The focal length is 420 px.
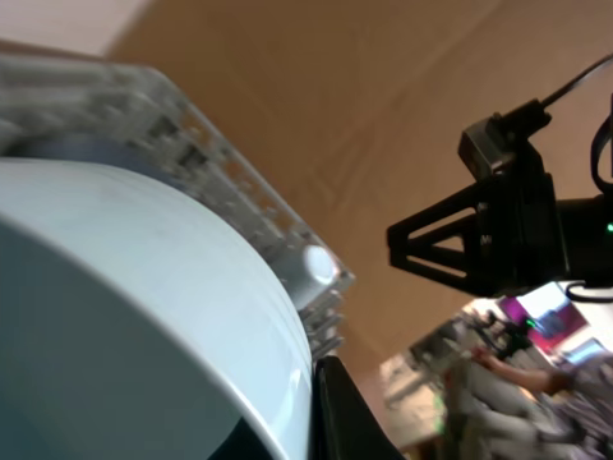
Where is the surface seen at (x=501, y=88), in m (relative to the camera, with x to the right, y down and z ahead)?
(0.324, -0.235, 0.682)

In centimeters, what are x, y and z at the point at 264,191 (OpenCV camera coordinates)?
(-6.8, -6.4, 68.0)

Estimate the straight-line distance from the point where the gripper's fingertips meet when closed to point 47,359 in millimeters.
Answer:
78

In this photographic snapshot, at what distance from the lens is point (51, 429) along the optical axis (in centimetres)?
12.2

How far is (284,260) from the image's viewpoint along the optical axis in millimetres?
553

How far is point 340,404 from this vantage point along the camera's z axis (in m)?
0.069

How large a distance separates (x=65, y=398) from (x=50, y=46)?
0.664m

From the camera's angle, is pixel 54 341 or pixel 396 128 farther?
pixel 396 128

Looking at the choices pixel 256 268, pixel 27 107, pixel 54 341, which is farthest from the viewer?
pixel 27 107

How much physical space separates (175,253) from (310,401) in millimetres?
37

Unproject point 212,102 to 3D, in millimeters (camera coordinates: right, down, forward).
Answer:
(-173, -234, 764)

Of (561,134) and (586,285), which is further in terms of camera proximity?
(561,134)

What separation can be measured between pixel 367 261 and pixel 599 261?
55.9cm

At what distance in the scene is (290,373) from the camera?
0.245 ft

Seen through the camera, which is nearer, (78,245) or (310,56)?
(78,245)

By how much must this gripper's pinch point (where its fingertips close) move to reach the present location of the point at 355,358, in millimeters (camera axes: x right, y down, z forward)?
(92, 207, 683)

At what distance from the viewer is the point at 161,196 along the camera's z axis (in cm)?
9.2

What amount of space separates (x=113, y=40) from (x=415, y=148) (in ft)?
1.874

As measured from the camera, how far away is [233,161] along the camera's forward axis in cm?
66.5

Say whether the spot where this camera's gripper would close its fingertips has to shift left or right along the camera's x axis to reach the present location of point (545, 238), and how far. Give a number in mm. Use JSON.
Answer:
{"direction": "right", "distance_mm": 144}

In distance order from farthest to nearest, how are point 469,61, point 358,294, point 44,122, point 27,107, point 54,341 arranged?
point 358,294 → point 469,61 → point 44,122 → point 27,107 → point 54,341

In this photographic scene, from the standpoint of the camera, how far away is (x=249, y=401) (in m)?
0.059

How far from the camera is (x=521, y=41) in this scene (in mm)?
658

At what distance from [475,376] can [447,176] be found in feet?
4.837

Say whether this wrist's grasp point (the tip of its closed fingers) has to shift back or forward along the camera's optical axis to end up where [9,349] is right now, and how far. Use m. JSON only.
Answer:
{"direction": "forward", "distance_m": 0.020}

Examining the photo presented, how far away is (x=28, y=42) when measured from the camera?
1.869ft

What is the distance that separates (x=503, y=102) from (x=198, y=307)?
74.7cm
